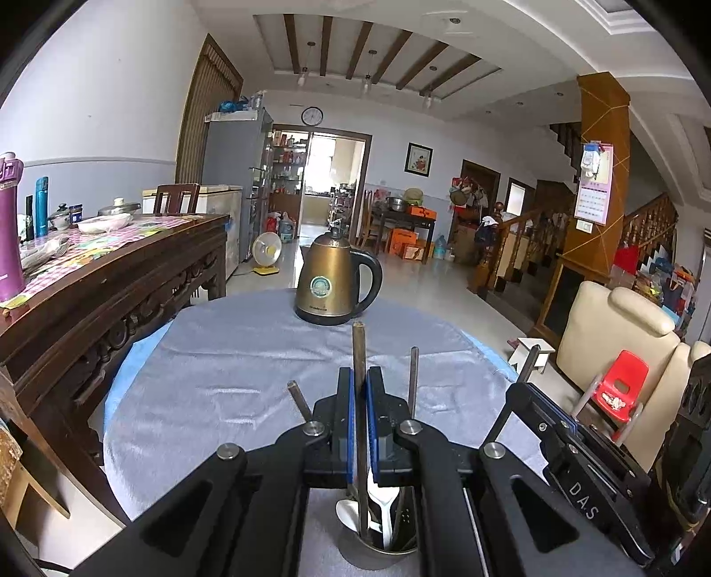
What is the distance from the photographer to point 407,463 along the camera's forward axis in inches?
2.77

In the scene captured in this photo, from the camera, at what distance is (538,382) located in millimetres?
1580

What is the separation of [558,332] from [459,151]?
407.7cm

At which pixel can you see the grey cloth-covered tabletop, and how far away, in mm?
[231,373], 456 mm

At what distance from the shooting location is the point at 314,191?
4730 millimetres

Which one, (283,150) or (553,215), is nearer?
(553,215)

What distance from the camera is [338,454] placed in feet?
0.241

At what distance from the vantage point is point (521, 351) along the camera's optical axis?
66.21 inches

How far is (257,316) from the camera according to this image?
67.0 cm

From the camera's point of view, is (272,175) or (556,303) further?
(272,175)

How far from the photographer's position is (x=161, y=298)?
55.6cm

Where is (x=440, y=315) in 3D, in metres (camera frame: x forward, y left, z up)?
(2.472, -0.801, -0.100)

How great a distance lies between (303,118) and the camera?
3.888 meters

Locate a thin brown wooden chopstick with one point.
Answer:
(358, 351)

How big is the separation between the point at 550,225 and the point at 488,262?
3.889ft

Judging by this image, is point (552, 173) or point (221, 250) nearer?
point (221, 250)

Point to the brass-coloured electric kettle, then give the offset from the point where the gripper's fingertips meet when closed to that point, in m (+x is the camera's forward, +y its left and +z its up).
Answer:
(334,284), offset (0.531, 0.049, 0.083)

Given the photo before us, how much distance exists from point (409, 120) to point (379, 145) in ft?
2.540

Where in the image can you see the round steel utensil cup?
[378, 553]

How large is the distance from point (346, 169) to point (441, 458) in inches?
204.02

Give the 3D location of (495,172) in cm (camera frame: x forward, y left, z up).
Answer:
(464.1, -290.7, 273.7)
